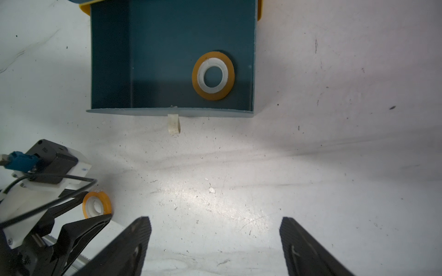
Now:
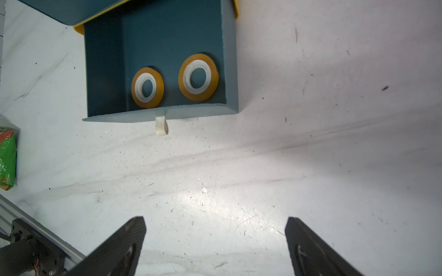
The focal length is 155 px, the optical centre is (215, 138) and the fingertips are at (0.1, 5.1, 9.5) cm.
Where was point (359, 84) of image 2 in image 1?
[370, 102]
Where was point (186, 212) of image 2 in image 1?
[191, 211]
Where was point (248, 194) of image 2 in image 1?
[256, 197]
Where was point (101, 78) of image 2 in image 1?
[106, 65]
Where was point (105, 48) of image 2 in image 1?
[112, 33]
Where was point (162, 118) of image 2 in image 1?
[175, 116]
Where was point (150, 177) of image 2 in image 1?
[154, 173]
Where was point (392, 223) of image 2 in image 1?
[386, 228]
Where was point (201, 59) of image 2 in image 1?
[218, 58]
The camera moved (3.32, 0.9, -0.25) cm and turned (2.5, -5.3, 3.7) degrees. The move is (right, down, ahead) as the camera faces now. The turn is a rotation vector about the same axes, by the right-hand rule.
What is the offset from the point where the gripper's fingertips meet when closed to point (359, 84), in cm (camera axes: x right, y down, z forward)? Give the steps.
In image 1: (370, 102)
Lens distortion: small
Without the rotation = (370, 102) rotated by (-2.5, 5.3, -3.7) degrees = (397, 94)
Shift in x = 397 - 359 = 38 px
Pixels from centre = 397 - 215 = 182 px
Depth = (focal length * move right - pixels from centre * move ahead) / shift = (155 * 3.32 - 182 * (-0.25)) / 38 = (514.6 - (-45.5)) / 38 = 560.1 / 38 = 14.7 cm
Right of the camera ≈ 13.7 cm
Down from the camera ≈ -4.7 cm
Offset = (right, down, depth) - fingertips = (13.7, -4.7, 14.7) - (0.1, 5.1, 9.5) = (13.6, -9.8, 5.2) cm
Would closing now pinch that exact spot? no
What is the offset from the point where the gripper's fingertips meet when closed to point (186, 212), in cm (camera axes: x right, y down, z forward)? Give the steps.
In image 1: (191, 211)
Lens distortion: small
Without the rotation = (191, 211) rotated by (-2.5, 5.3, -3.7) degrees = (210, 220)
Shift in x = 210 - 186 = 24 px
Pixels from centre = 210 - 215 = -5 px
Depth = (focal length * move right - pixels from centre * move ahead) / shift = (155 * 3.32 - (-5) * (-0.25)) / 24 = (514.6 - 1.25) / 24 = 513.35 / 24 = 21.4 cm
Right of the camera ≈ -4.1 cm
Down from the camera ≈ 9.6 cm
Offset = (right, down, depth) - fingertips = (-4.1, 9.6, 21.4) - (0.1, 5.1, 9.5) = (-4.2, 4.5, 11.9) cm
Would closing now pinch that exact spot? no
